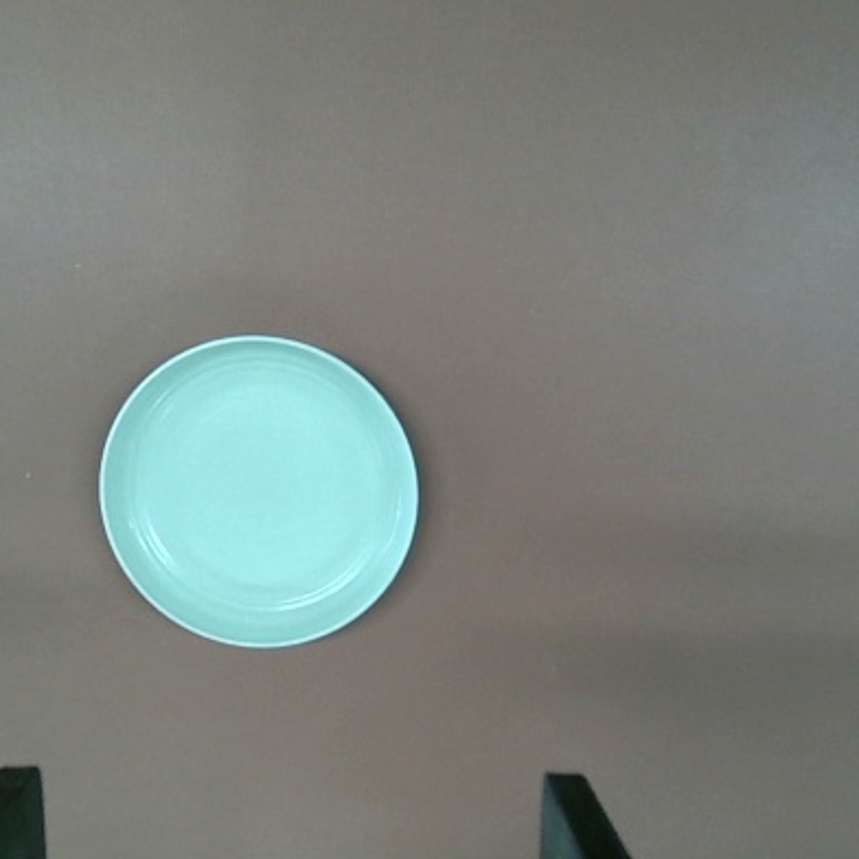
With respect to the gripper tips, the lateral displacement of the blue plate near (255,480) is 5.0 centimetres to the left.
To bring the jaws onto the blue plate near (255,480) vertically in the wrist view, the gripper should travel 1.7 centimetres up.
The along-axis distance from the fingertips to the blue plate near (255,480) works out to 38.5 centimetres.
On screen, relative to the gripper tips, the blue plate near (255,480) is higher.
